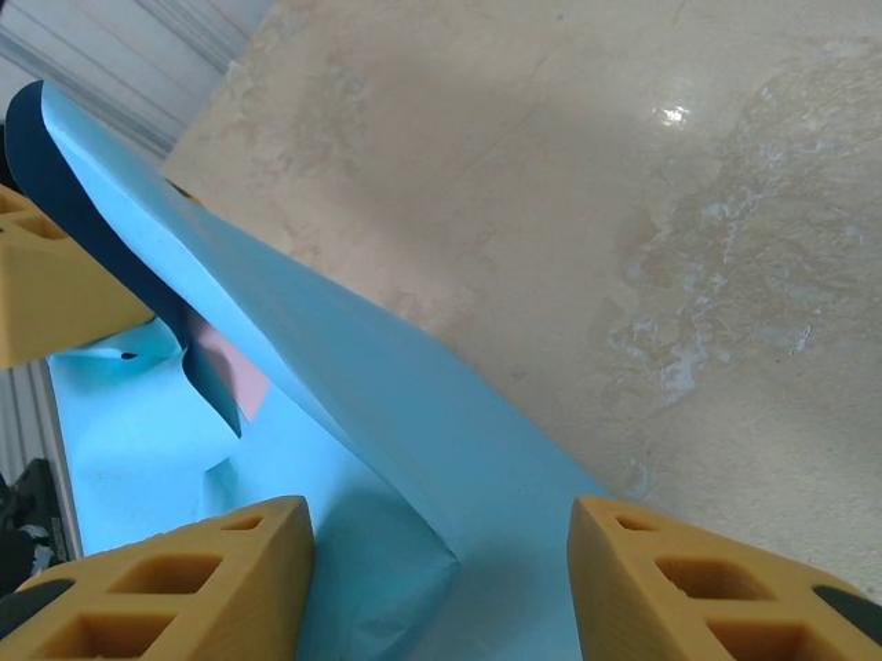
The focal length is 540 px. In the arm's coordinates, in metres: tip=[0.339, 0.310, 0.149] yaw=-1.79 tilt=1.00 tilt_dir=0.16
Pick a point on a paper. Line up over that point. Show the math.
Paper: at (387, 471)
Going straight down, the gripper lands at: (441, 522)
Offset right in the image ≈ 0.005 m (measured parallel to the ground, though from here the point appears left of the landing spot)
Offset up in the image ≈ 0.005 m
Image right, in the arm's axes = (cos(yaw), sin(yaw)) = (cos(-1.79), sin(-1.79)) = (-0.217, -0.976)
Image up, in the arm's axes = (-sin(yaw), cos(yaw)) = (0.976, -0.217)
Move = offset right * image right + offset up * image up = 0.005 * (-0.217, -0.976) + 0.005 * (0.976, -0.217) = (0.004, -0.006) m
New position = tip + move = (0.339, 0.310) + (0.004, -0.006) = (0.343, 0.304) m
Length of the move = sqrt(0.004^2 + (-0.006)^2) = 0.007 m
Lined up already (within 0.02 m)? 0.007 < 0.02, so yes
